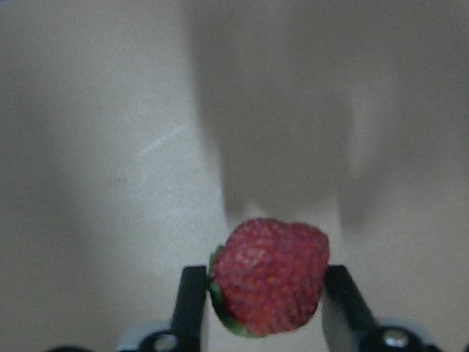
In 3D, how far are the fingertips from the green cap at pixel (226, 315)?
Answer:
~2.0 centimeters
